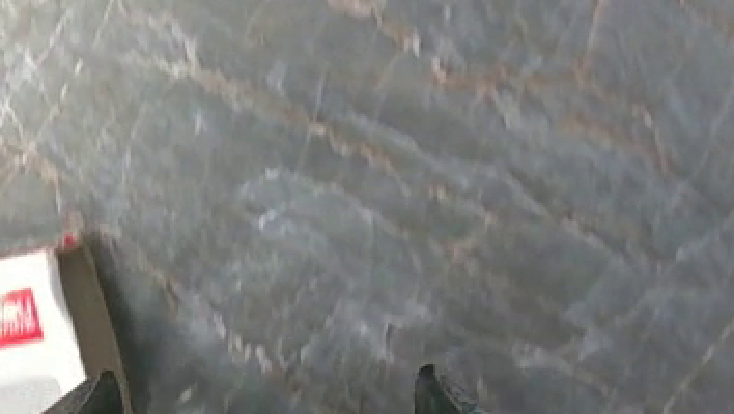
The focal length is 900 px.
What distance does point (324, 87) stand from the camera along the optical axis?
157 millimetres

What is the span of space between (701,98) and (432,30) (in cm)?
4.5

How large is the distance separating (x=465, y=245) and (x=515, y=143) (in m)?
0.02

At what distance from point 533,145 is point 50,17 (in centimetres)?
8.7

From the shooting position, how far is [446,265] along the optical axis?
0.16 metres

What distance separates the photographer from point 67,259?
0.15 m

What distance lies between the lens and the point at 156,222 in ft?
0.53

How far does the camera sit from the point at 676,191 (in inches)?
6.17

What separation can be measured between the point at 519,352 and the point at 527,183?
3.0cm

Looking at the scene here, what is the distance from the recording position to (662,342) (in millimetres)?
160

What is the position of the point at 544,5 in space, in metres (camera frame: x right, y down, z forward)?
(0.028, -0.033, 0.154)

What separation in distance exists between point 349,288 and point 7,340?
60mm

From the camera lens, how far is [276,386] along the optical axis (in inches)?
6.43

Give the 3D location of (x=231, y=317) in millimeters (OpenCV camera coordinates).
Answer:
(-25, 20, 162)

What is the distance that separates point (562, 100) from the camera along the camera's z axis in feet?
0.51

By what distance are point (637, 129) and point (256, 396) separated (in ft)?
0.27

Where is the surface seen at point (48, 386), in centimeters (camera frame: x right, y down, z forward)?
(-5.5, 3.1, 14.7)

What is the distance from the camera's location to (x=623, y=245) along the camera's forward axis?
0.16 m
